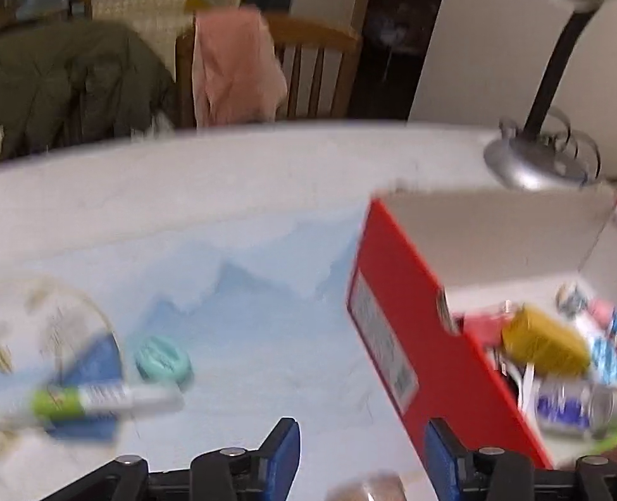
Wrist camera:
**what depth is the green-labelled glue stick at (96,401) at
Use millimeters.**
~271mm

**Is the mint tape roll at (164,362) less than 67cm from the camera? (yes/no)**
Yes

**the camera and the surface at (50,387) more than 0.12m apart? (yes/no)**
Yes

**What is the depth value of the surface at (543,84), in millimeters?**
~584mm

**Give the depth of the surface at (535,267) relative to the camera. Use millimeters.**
~425mm

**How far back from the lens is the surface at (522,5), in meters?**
~0.823m

